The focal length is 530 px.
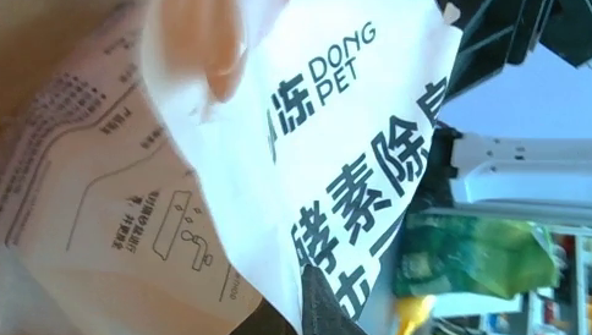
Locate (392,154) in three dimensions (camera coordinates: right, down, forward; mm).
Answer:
(31, -4, 172)

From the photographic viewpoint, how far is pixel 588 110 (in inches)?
31.81

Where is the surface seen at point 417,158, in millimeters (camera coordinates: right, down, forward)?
(42, -3, 181)

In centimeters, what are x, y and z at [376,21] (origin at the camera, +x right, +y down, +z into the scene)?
(2.5, -4.4, 16.5)

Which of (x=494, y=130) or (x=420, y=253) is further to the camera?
(x=420, y=253)

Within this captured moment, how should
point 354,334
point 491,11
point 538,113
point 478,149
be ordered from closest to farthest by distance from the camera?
point 354,334, point 491,11, point 478,149, point 538,113

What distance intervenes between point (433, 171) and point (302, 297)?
465 millimetres

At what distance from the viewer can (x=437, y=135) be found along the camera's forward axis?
58.1 centimetres

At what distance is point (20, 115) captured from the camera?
0.250m

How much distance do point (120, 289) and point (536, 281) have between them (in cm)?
87.5

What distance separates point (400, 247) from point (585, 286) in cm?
387.0

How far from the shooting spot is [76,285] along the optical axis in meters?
0.164

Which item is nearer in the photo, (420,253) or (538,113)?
(538,113)

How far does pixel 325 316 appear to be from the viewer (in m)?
0.105

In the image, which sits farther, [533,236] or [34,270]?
[533,236]

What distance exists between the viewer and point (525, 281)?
2.940 feet

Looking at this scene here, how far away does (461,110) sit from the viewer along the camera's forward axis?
89.5cm

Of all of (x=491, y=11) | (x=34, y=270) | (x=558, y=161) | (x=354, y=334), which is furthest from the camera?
(x=558, y=161)

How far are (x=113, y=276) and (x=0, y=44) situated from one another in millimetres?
142

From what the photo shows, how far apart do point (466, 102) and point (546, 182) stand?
392 mm

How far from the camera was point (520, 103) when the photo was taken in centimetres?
84.7

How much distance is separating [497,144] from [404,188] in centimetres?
41.2

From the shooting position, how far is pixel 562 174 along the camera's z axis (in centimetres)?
50.1
